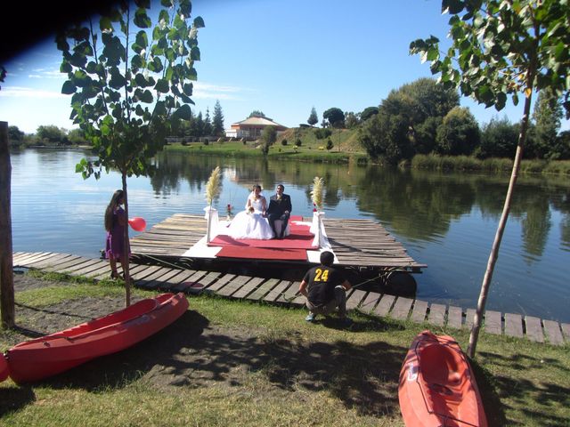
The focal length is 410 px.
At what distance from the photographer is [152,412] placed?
4336mm

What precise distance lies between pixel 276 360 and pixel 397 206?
23908 mm

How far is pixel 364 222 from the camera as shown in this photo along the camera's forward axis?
656 inches

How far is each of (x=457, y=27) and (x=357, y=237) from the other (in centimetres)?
1006

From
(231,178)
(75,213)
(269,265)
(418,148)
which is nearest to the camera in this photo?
(269,265)

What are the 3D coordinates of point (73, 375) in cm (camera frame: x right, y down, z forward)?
(-263, 202, 514)

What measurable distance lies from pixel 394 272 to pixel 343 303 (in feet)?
14.2

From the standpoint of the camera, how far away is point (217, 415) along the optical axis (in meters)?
4.33

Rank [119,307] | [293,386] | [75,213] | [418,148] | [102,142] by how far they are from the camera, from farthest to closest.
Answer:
[418,148], [75,213], [119,307], [102,142], [293,386]

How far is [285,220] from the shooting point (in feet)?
44.0

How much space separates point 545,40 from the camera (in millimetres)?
4098

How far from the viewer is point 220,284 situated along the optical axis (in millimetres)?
9281

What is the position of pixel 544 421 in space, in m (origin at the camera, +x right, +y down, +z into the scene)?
(2.86, 2.29, 4.56)

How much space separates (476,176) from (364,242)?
4583cm

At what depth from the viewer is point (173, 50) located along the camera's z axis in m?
5.67

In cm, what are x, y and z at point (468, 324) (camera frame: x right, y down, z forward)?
(347, 210, 786)

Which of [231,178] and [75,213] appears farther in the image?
[231,178]

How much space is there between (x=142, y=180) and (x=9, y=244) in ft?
111

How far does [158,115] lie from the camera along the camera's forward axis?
5977 millimetres

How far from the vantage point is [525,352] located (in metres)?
6.60

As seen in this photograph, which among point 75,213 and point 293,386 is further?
point 75,213

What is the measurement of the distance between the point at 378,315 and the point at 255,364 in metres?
3.30
